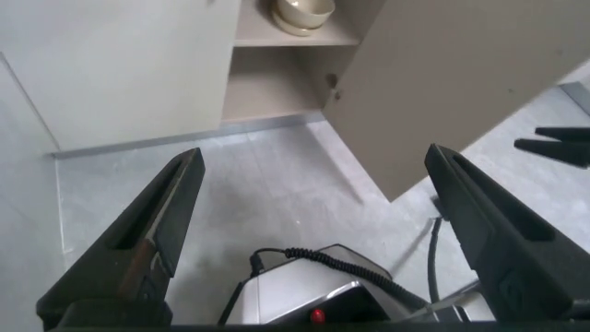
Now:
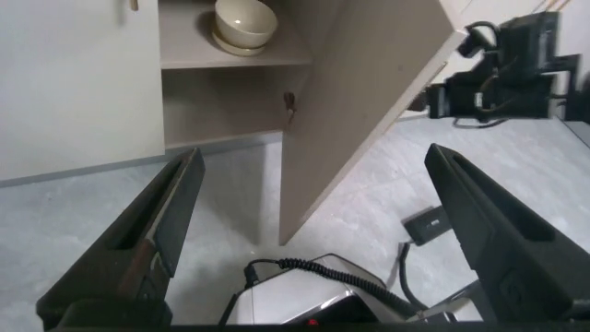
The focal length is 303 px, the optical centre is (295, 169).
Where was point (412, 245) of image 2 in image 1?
[442, 220]
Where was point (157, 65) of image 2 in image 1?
[230, 43]
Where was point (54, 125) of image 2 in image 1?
[134, 97]
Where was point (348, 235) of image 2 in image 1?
[383, 210]
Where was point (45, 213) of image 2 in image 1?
[113, 181]
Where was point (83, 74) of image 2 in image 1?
[169, 48]
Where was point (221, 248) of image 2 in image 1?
[269, 218]
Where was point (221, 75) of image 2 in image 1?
[264, 56]
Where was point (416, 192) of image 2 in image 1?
hidden
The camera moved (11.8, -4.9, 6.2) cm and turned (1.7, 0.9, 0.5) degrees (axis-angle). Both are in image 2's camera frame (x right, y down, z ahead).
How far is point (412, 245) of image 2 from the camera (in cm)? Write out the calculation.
Same point in image 1: (442, 220)
Lens distortion: small
With the camera's turn undone = (442, 220) rotated by (-1.7, -0.9, -0.5) degrees = (437, 228)
Disparity in x = 437 - 412 = 25 px
Pixels from centre = 437 - 295 = 142 px
Depth = (focal length × move right - pixels from centre × move ahead) / disparity = (303 × 11.8 - 142 × 6.2) / 25 = (3575.4 - 880.4) / 25 = 2695 / 25 = 107.8 cm
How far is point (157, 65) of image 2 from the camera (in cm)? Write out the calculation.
Same point in image 1: (230, 43)
Lens distortion: small
With the camera's turn undone = (230, 43) rotated by (-1.7, -0.9, -0.5) degrees = (225, 54)
Disparity in x = 225 - 157 = 68 px
Pixels from centre = 225 - 295 = -70 px
Depth = (focal length × move right - pixels from centre × move ahead) / disparity = (303 × 11.8 - (-70) × 6.2) / 68 = (3575.4 - (-434)) / 68 = 4009.4 / 68 = 59.0 cm
